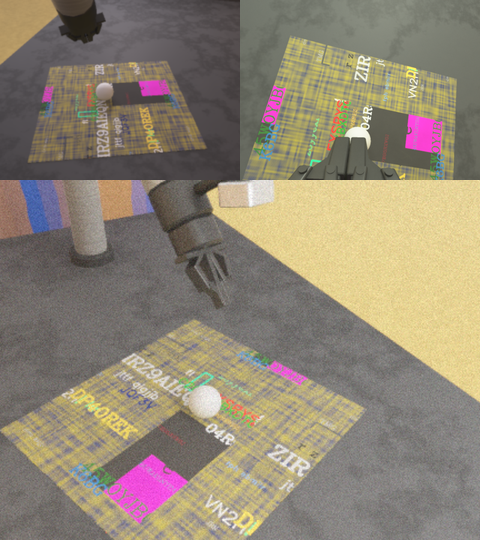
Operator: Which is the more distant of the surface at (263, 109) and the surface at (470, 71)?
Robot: surface at (470, 71)
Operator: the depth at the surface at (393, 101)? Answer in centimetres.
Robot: 29.1
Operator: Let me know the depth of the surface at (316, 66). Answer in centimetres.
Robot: 27.7
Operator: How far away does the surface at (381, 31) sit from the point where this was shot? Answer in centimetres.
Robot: 31.9
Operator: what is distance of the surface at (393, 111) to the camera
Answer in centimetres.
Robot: 28.7
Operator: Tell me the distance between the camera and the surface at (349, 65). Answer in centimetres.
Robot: 28.9
